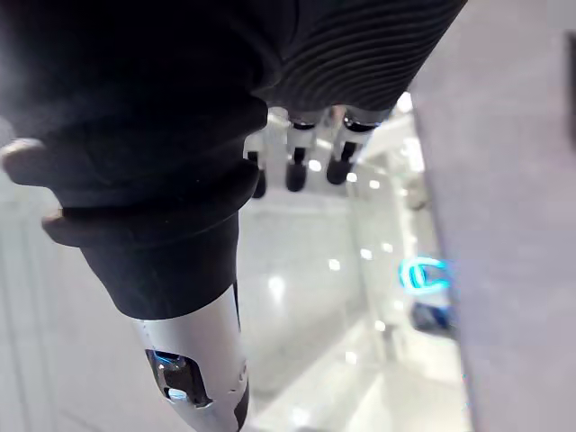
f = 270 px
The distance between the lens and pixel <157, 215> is fifty-seven millimetres.
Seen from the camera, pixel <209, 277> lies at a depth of seventy-two millimetres.
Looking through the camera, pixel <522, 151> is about two hundred ninety-four millimetres away.
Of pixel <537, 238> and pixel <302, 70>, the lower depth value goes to pixel <302, 70>.
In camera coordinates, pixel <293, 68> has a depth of sixty-seven millimetres.
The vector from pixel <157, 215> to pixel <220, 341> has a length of forty-seven millimetres.
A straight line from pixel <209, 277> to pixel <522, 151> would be three hundred seventy millimetres long.
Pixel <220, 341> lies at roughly eighty-three millimetres from the camera.
